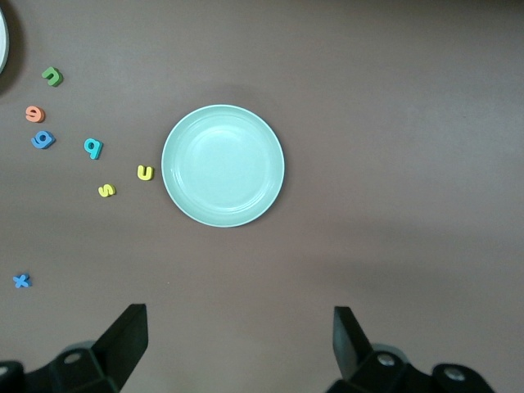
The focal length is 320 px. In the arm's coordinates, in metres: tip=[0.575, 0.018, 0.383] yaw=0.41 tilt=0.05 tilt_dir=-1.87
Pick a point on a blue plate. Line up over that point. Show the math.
Blue plate: at (223, 155)
Going straight down, the gripper lands at: (262, 199)
Error right in the picture ≈ -0.066 m
Error up in the picture ≈ 0.072 m
Picture right, in the arm's axes = (cos(yaw), sin(yaw)) = (cos(0.41), sin(0.41)) = (0.917, 0.399)
Picture up, in the arm's axes = (-sin(yaw), cos(yaw)) = (-0.399, 0.917)
Move = error right × picture right + error up × picture up = -0.066 × (0.917, 0.399) + 0.072 × (-0.399, 0.917) = (-0.089, 0.040) m
Target = tip + move = (0.575, 0.018) + (-0.089, 0.040) = (0.486, 0.058) m
Length of the move = √((-0.089)² + 0.040²) = 0.098 m
Lined up already (within 0.02 m)? 0.098 ≥ 0.02, so no
